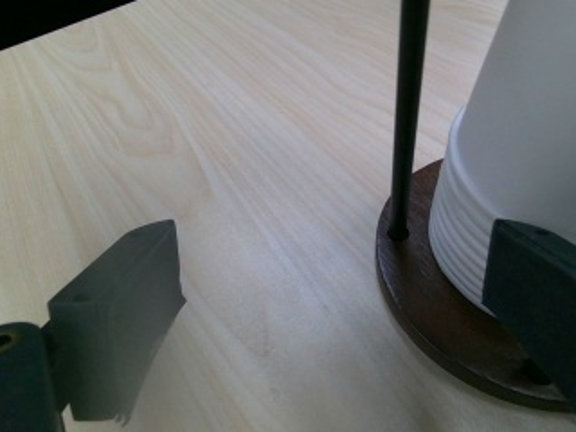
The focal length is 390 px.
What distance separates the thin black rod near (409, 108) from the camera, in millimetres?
108mm
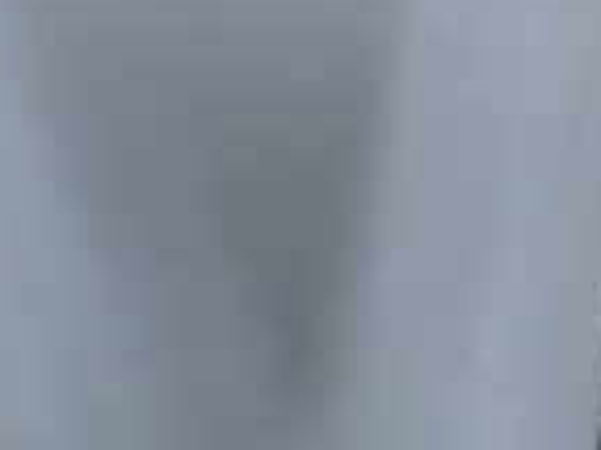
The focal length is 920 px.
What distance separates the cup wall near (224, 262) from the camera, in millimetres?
53mm
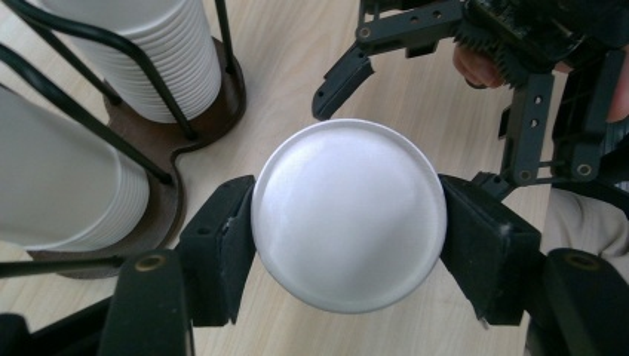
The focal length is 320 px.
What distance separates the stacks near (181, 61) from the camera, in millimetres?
190mm
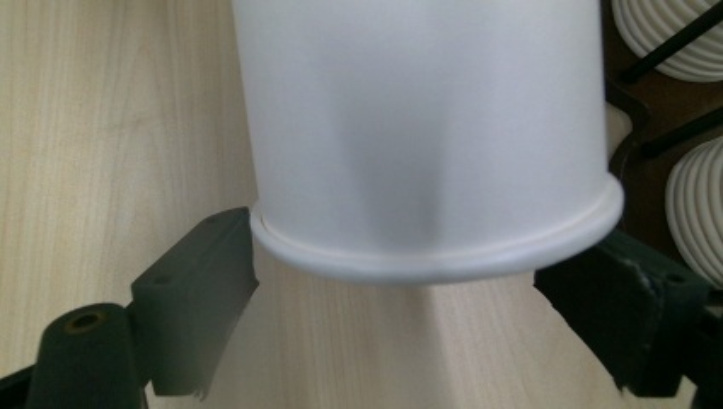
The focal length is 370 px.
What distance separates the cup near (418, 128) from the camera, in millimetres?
58mm
